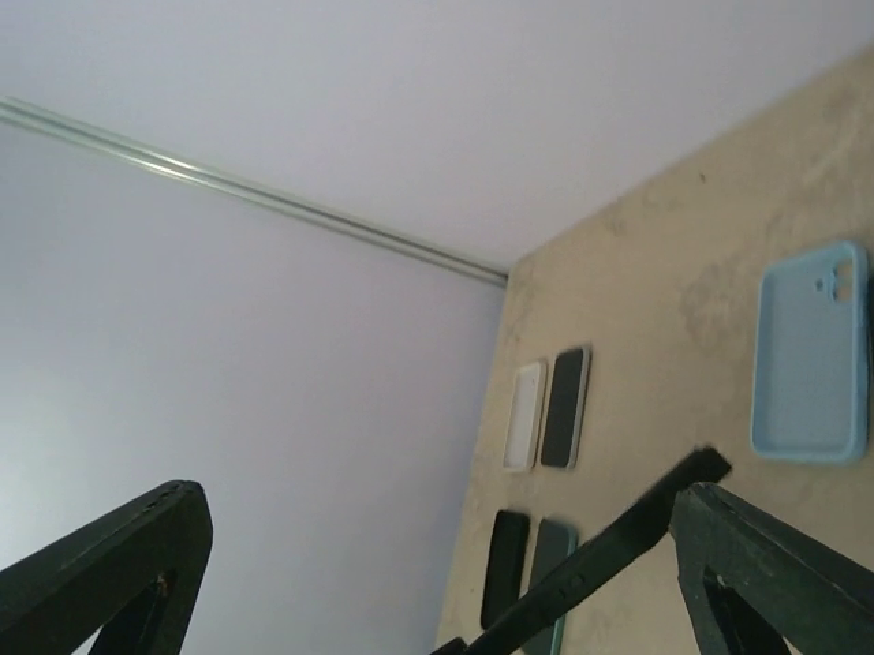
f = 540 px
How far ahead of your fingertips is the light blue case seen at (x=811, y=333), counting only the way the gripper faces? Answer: 0.267 metres
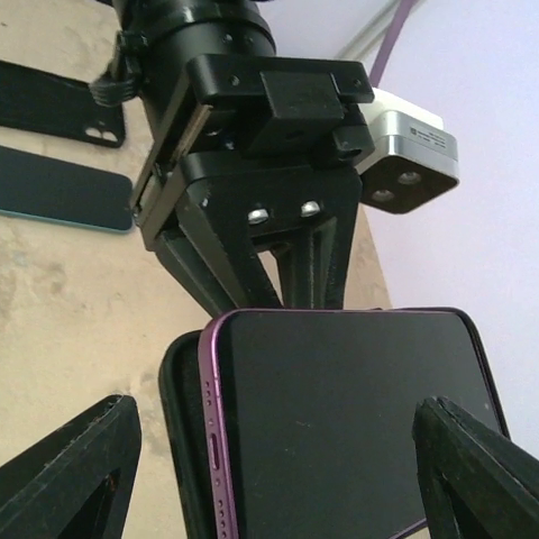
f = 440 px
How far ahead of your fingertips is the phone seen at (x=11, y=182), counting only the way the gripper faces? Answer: 0.320 metres
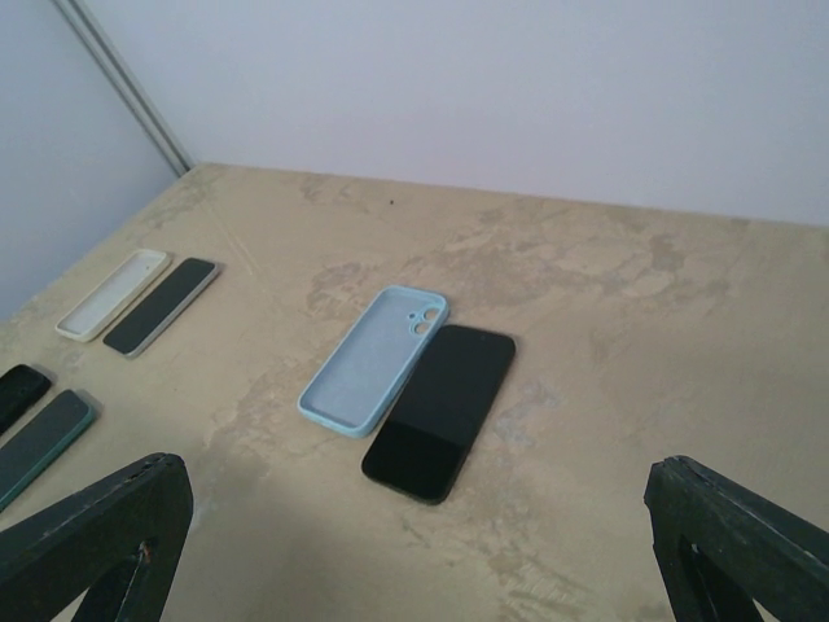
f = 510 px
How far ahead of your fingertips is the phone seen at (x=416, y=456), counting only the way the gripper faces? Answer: 0.210 metres
